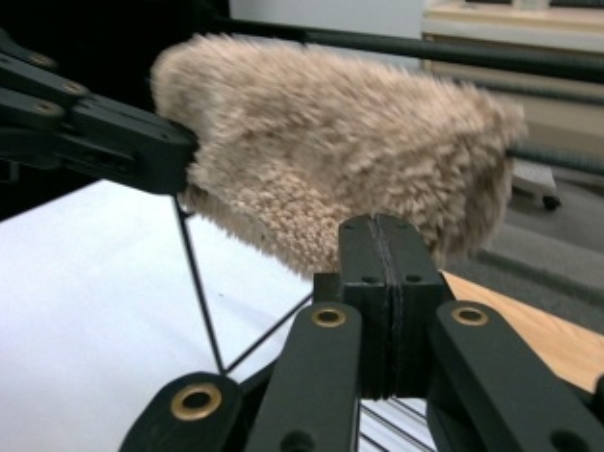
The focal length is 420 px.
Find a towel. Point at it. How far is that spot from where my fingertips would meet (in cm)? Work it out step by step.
Where the fingertips would meet: at (368, 245), depth ≈ 11.2 cm
Towel: at (341, 137), depth ≈ 14.9 cm
Forward = object depth - fingertip depth = 14.9 - 11.2 = 3.7 cm
Right of the fingertips ≈ -0.7 cm
Down from the fingertips ≈ -3.6 cm
Total distance = sqrt(forward^2 + right^2 + down^2) = sqrt(3.7^2 + (-0.7)^2 + (-3.6)^2) = 5.2 cm
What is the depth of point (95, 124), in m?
0.141
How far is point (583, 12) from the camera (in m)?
1.175
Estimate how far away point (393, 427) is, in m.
0.316
